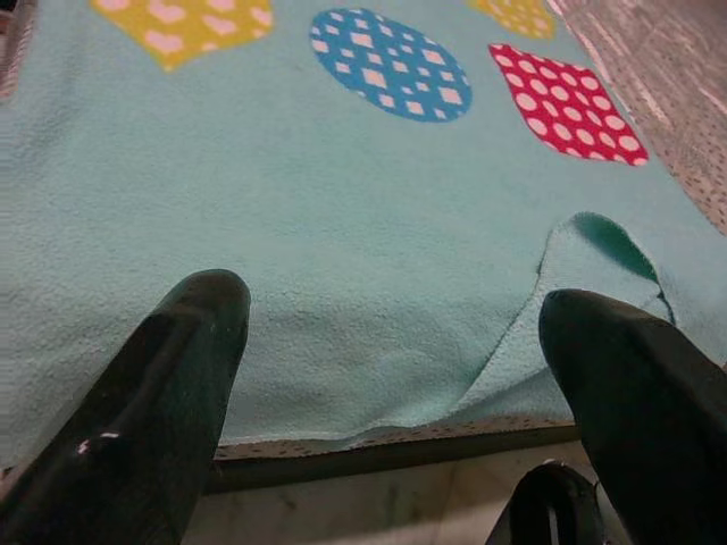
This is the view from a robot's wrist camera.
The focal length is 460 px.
(1) Give the depth of pixel x=115, y=204 relative to the camera.
Solution: About 19.0 cm
(2) Depth to pixel x=298, y=319, please.
Solution: About 19.8 cm
(3) In this picture, how far from the camera is pixel x=132, y=75?
Solution: About 23.4 cm
(4) What distance is there between pixel x=298, y=319 and pixel x=387, y=97?
Solution: About 18.5 cm
